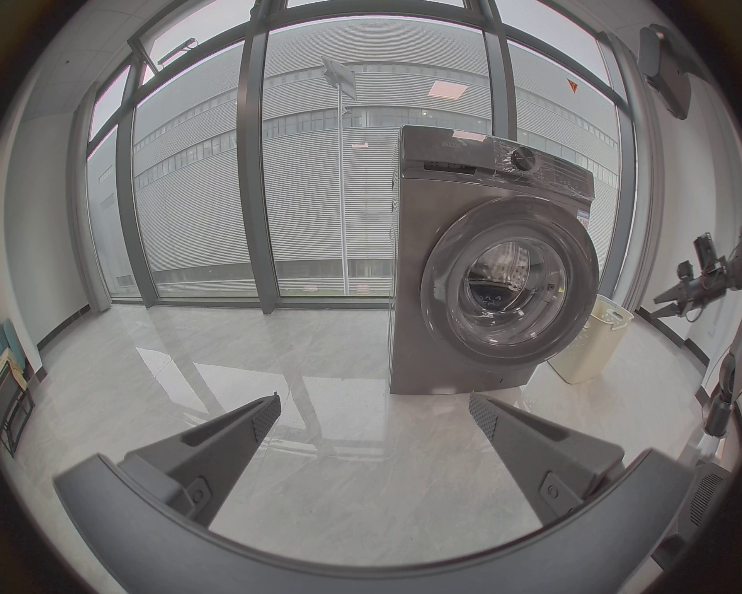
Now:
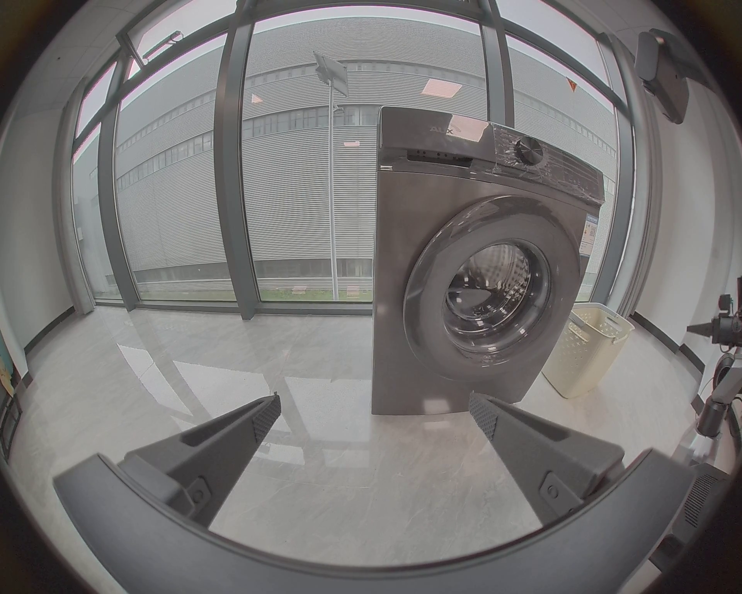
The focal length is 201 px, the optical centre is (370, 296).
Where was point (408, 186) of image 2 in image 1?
[424, 191]
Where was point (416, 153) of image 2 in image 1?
[430, 164]
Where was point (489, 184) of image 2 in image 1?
[490, 187]
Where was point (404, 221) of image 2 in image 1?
[422, 218]
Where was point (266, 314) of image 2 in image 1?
[286, 308]
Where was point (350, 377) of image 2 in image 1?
[368, 363]
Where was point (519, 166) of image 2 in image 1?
[515, 172]
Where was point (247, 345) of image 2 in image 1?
[269, 336]
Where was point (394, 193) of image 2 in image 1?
[414, 196]
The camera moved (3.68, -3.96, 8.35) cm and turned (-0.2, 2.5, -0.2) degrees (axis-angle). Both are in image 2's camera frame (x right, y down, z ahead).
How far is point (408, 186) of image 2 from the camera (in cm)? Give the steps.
Match in image 1: (424, 191)
Lens distortion: too large to triangulate
Depth by eye ≈ 32.6 cm
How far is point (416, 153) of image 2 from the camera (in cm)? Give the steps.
Match in image 1: (430, 164)
Lens distortion: too large to triangulate
Depth by eye ≈ 29.4 cm
